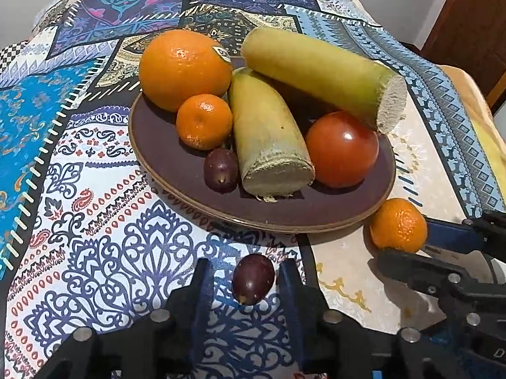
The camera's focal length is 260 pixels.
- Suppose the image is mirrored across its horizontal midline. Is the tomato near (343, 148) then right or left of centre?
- Right.
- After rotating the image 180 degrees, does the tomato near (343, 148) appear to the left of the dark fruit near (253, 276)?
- Yes.
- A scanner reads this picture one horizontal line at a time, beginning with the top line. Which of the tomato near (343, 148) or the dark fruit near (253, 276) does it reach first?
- The tomato.
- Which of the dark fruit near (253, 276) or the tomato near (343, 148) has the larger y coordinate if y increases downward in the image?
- The dark fruit.
